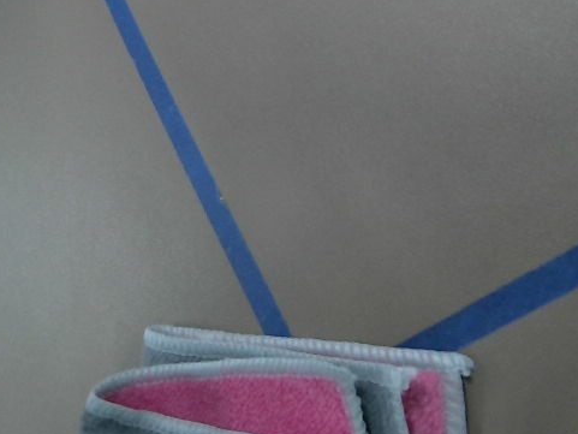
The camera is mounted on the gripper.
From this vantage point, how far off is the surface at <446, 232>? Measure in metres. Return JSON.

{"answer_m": 0.172}

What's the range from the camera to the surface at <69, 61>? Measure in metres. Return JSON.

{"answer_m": 0.269}

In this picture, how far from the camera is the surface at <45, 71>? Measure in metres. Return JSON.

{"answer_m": 0.278}

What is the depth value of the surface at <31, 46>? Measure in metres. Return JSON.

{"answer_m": 0.285}

